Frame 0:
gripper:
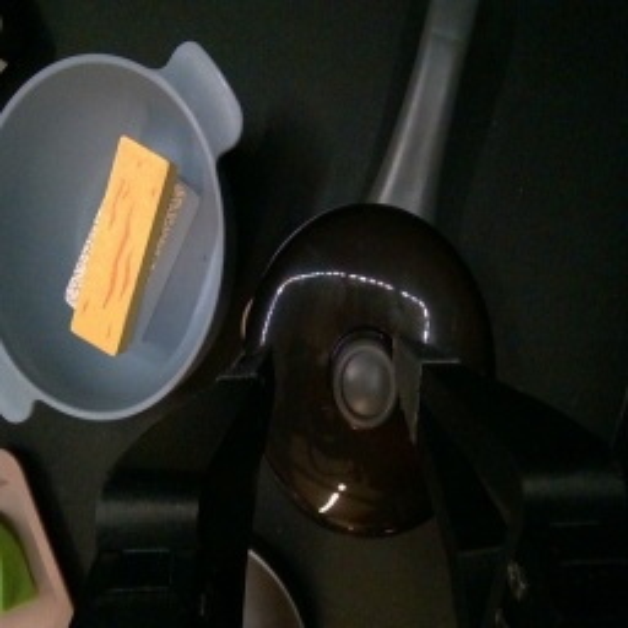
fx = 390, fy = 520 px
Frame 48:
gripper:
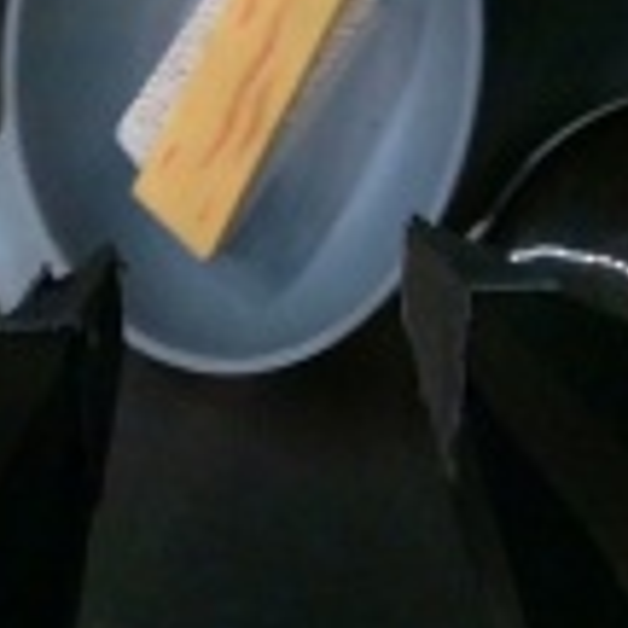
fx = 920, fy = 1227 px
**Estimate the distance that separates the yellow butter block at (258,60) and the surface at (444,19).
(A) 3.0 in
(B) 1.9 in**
B

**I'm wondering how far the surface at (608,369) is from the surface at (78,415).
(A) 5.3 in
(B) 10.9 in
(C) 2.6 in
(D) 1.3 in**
C

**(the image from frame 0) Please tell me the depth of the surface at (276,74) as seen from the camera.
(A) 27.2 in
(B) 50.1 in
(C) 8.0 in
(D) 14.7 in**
C

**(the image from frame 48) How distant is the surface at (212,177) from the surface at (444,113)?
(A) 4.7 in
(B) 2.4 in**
B

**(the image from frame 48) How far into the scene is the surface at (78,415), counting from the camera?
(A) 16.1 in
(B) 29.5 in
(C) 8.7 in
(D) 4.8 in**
D

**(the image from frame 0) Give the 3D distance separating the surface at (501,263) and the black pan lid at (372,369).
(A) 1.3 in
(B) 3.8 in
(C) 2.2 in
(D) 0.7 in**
B

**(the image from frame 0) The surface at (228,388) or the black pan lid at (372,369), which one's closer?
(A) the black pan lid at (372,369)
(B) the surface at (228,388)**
B

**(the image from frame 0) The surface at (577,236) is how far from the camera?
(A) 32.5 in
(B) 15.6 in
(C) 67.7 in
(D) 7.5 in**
D

